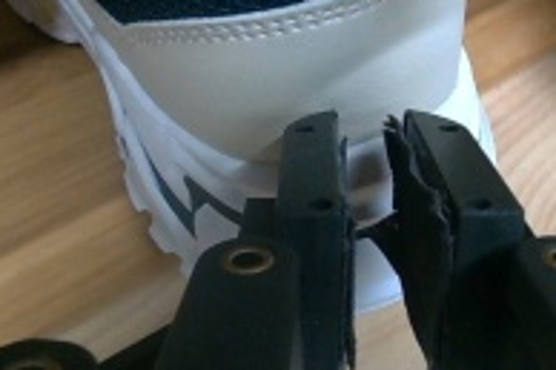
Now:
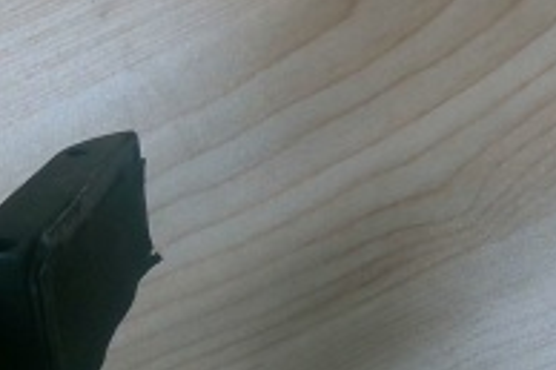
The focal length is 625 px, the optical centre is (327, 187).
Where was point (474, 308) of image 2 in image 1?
out of view
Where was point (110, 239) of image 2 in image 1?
on the gripper
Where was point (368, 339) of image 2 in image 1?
out of view
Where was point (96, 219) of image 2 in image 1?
on the gripper
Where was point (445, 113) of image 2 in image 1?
out of view
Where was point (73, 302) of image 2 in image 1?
on the gripper
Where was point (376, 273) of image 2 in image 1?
out of view
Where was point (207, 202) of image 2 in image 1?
out of view
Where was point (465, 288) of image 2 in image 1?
out of view
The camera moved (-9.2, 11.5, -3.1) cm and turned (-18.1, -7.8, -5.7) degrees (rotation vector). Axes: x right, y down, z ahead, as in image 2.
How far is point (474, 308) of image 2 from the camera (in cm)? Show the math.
In image 1: out of view, so can't triangulate
Depth ≈ 15.8 cm
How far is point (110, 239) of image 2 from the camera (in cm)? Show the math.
In image 1: it moves with the camera, so can't triangulate
Depth ≈ 9.1 cm
